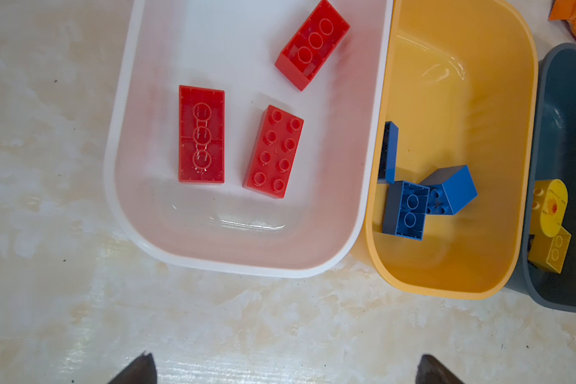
**For the slowest grab of the blue brick at (449, 181), should the gripper parked at the right or left edge of the picture be used?
A. right B. left**
B.

**If I pad the canvas so the yellow tub at (458, 97) ends up centred, which side needs no padding, right or left?
A. right B. left**
B.

